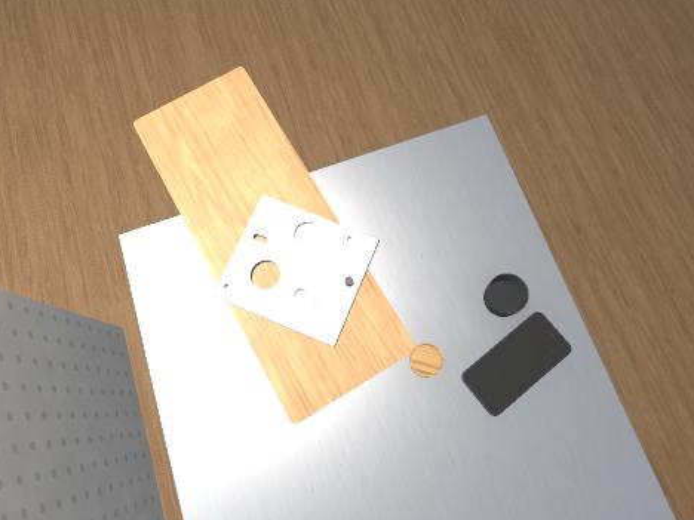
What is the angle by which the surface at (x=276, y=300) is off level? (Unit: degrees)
0
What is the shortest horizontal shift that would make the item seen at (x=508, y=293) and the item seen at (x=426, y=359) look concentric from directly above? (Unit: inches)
6
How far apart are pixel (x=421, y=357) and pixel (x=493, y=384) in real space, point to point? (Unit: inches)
4
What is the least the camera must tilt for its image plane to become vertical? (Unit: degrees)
76
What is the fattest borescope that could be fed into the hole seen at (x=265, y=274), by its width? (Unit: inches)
2
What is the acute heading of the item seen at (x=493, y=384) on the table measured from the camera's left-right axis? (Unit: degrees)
38
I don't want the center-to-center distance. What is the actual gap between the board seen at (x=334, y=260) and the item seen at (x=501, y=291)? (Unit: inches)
7
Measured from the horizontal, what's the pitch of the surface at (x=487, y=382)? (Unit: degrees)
0
